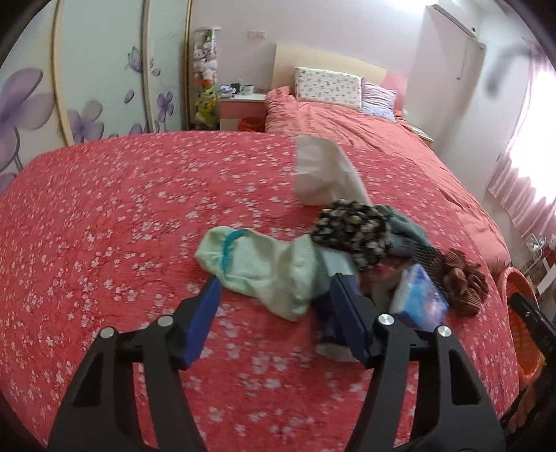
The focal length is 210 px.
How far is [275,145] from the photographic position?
1.218 ft

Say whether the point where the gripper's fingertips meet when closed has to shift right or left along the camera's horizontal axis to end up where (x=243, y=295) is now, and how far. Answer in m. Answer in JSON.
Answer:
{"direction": "left", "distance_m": 0.028}

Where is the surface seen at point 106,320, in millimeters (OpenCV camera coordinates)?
(-148, 80, 127)

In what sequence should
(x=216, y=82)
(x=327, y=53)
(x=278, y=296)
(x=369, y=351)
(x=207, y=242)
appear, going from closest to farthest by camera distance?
(x=369, y=351)
(x=278, y=296)
(x=207, y=242)
(x=327, y=53)
(x=216, y=82)

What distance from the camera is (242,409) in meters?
0.11

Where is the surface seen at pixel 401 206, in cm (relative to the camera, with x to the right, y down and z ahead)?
(19.6, -3.4, 29.6)

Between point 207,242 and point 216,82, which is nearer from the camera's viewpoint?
point 207,242

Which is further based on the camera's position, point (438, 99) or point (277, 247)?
point (438, 99)

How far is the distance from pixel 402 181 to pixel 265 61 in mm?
2005

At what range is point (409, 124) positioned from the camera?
6.841 ft

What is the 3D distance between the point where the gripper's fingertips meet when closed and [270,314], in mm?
48

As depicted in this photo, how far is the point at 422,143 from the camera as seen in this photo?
1.48 meters

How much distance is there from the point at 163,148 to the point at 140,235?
0.693 feet

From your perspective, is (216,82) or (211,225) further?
(216,82)

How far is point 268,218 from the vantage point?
0.778 ft

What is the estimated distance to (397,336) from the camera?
0.200ft

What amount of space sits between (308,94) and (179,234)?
1882 millimetres

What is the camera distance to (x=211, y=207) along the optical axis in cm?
23.9

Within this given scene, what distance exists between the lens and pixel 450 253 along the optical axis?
20.5 centimetres

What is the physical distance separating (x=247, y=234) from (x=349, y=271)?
0.333 ft

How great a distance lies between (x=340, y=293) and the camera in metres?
0.10

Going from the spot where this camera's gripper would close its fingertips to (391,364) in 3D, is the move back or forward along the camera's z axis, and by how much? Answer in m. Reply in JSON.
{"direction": "back", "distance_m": 0.081}

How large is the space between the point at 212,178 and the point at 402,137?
1746 millimetres

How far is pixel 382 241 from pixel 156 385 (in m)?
0.19

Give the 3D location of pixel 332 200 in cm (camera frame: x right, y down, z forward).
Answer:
(6.3, -3.2, 24.0)

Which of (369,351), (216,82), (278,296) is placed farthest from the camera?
(216,82)

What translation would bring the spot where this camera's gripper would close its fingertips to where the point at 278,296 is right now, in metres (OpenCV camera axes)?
(0.001, 0.019, 0.030)
